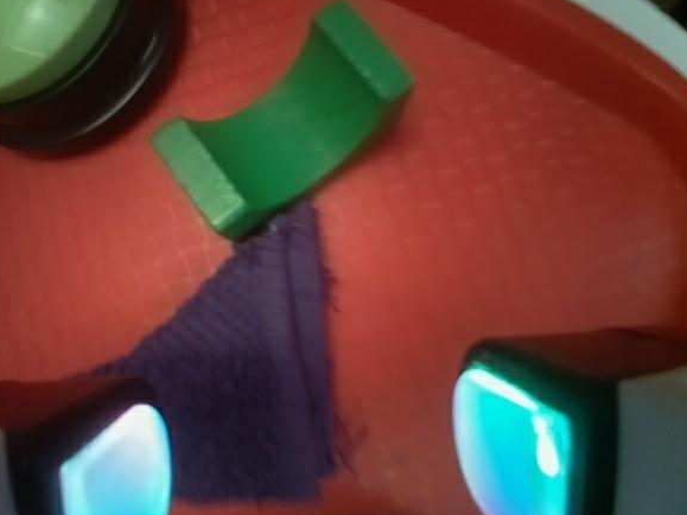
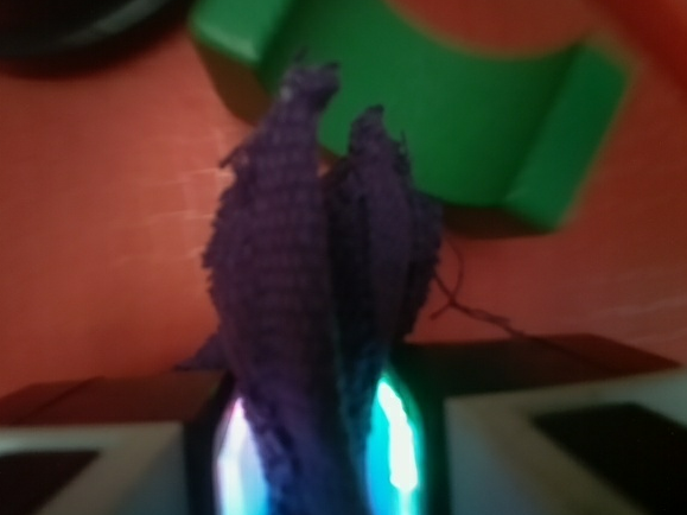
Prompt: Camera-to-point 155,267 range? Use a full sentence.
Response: Point 155,267 sits 0.086m from the camera.

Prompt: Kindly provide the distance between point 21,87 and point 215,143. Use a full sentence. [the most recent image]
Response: The 3D distance between point 21,87 and point 215,143 comes to 0.050m.

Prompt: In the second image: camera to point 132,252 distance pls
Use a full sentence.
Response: From the look of it, point 132,252 is 0.086m from the camera.

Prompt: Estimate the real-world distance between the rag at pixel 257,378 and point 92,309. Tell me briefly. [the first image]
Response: Straight-line distance, the rag at pixel 257,378 to point 92,309: 0.061m.

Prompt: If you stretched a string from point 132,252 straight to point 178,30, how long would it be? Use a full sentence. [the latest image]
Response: The segment joining point 132,252 and point 178,30 has a length of 0.052m.

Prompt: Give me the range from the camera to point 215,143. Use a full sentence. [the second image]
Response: The distance from the camera to point 215,143 comes out to 0.086m.

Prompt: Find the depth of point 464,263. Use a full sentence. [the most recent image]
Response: Point 464,263 sits 0.091m from the camera.

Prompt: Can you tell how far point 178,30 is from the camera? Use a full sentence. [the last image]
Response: The camera depth at point 178,30 is 0.085m.

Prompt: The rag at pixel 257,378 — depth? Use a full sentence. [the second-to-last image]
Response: The photo places the rag at pixel 257,378 at a depth of 0.103m.

